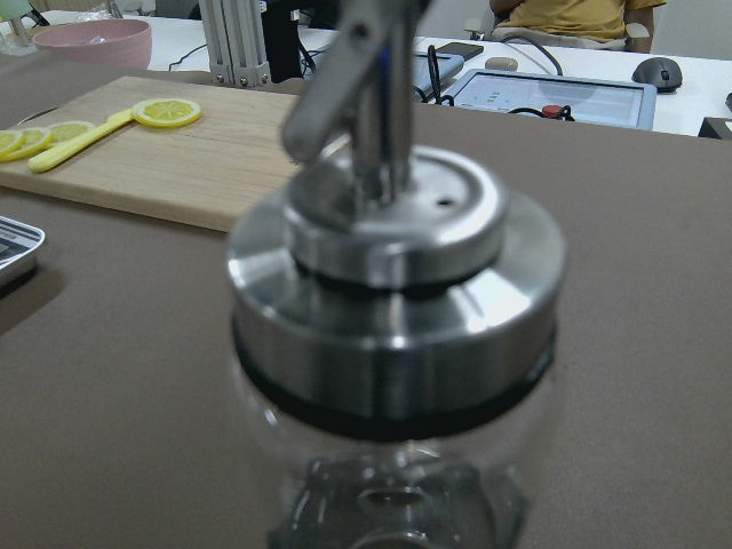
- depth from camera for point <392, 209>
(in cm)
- about 11.7 centimeters
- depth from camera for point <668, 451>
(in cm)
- about 23.4 centimeters
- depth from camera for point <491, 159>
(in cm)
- about 47.1 centimeters
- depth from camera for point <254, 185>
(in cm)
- about 40.8 centimeters
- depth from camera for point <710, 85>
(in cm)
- about 90.4 centimeters
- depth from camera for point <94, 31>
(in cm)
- about 100.3 centimeters
